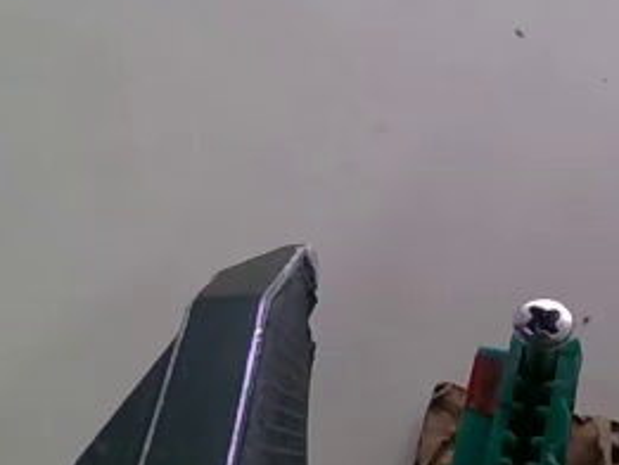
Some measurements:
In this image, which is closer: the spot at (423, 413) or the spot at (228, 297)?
spot at (228, 297)
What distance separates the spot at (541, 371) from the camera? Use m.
0.096
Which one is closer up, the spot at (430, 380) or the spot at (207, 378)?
spot at (207, 378)
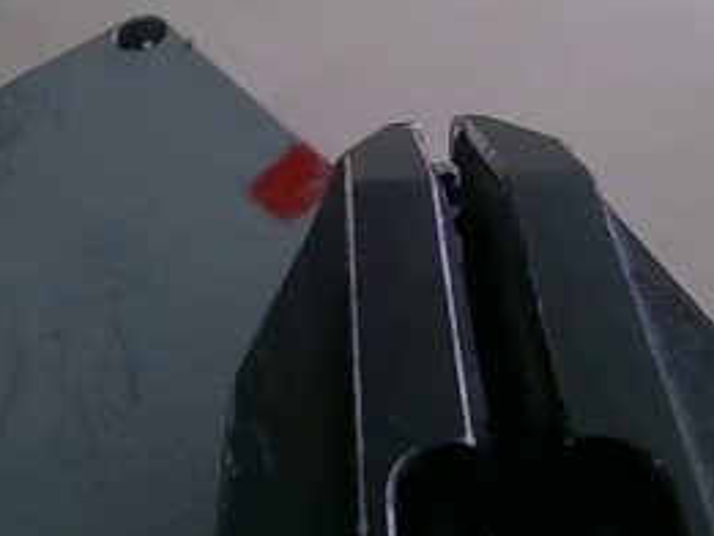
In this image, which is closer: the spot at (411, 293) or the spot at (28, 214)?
spot at (411, 293)
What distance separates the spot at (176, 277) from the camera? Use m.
0.124
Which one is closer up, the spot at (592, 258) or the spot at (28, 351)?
spot at (592, 258)
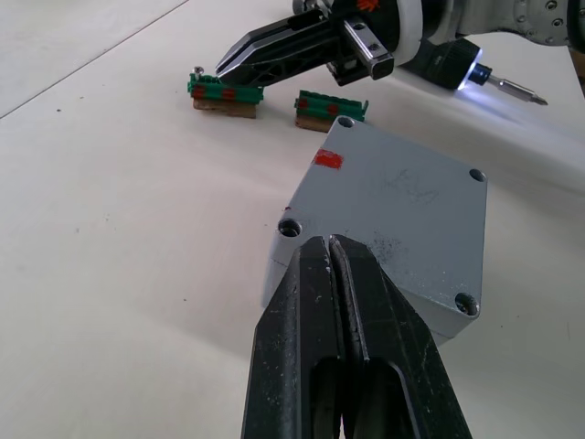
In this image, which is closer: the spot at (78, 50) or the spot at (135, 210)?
spot at (135, 210)
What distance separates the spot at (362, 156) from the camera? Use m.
0.157
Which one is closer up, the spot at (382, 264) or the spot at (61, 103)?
spot at (382, 264)
